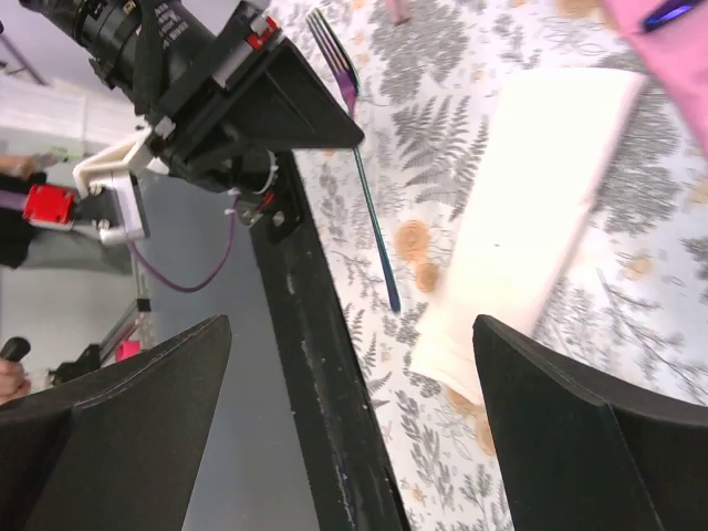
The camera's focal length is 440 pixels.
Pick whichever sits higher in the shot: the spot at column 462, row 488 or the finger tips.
The finger tips.

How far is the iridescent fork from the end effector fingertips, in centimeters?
22 centimeters.

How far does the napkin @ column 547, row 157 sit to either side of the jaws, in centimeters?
13 centimeters right.

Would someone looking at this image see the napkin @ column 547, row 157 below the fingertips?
No.

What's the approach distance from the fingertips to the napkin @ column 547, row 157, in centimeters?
17 centimeters.

